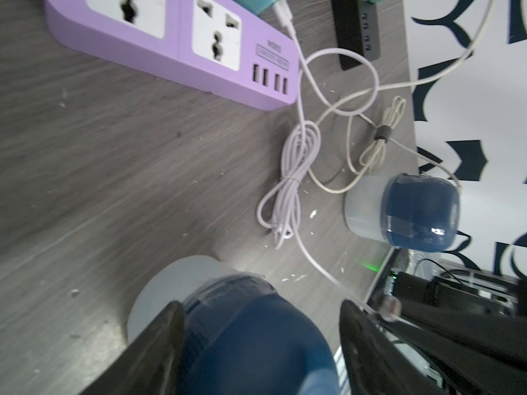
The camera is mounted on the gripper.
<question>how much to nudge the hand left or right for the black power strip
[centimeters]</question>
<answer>right 11.0</answer>
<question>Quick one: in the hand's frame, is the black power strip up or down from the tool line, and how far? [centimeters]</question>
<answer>up 14.2</answer>
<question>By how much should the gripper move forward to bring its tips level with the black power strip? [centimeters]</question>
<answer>24.3</answer>
